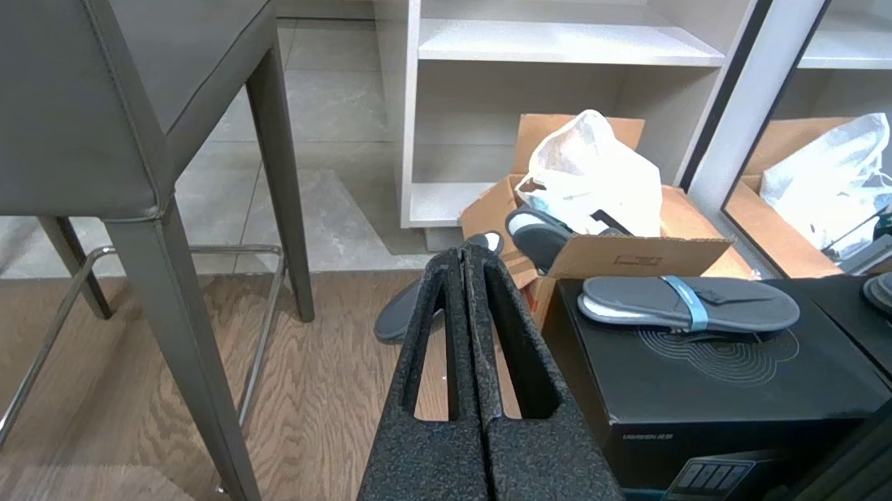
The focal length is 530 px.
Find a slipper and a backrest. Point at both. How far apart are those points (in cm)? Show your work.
Slipper: pixel (692, 304), depth: about 66.4 cm
Backrest: pixel (32, 136), depth: about 31.5 cm
Difference in the image plane: about 59.1 cm
Depth difference = 66.4 - 31.5 = 34.9 cm
Distance = sqrt(difference in the image plane^2 + depth difference^2) = sqrt(59.1^2 + 34.9^2) = 68.6 cm
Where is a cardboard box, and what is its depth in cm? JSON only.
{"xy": [800, 261], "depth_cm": 85.4}
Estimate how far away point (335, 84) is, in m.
1.847
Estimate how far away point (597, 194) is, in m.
0.906
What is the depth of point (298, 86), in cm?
181.2
